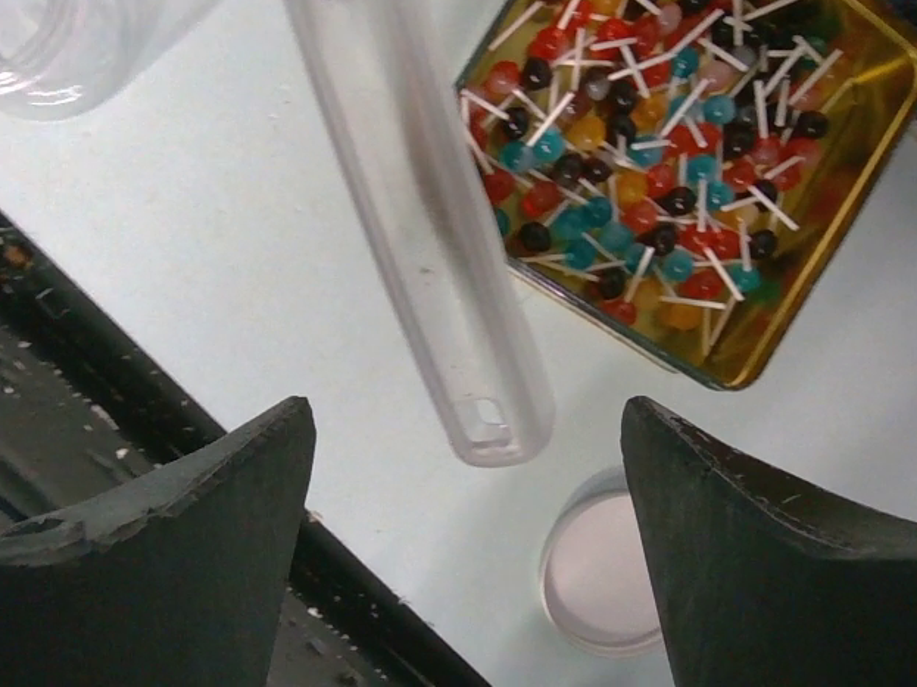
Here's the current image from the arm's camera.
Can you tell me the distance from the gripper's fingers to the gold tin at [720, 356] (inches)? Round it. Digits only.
8
